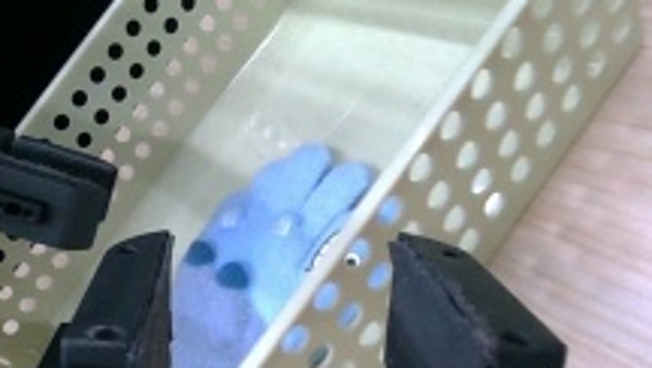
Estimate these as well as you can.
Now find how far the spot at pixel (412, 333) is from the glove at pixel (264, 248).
7.5 in.

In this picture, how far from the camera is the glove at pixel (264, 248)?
11.1 in.

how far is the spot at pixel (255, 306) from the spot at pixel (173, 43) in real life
6.3 in.

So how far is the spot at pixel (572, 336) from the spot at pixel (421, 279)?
5.8 in.

